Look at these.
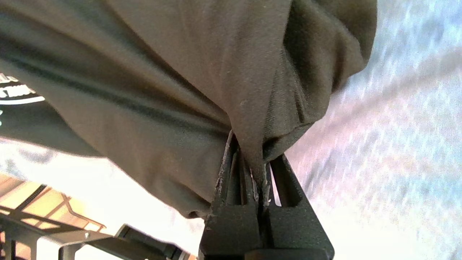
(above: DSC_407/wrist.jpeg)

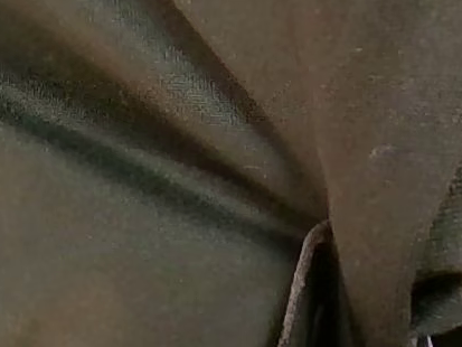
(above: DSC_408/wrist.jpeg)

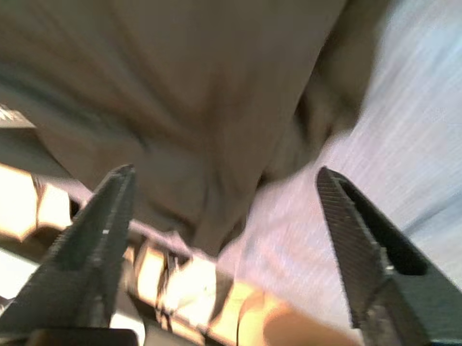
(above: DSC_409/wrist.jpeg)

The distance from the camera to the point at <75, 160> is 20 centimeters.
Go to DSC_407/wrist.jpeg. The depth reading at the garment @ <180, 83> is 15 centimeters.
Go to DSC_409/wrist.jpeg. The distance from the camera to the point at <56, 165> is 21 centimeters.
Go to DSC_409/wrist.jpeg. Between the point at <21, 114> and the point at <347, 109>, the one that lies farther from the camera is the point at <21, 114>.
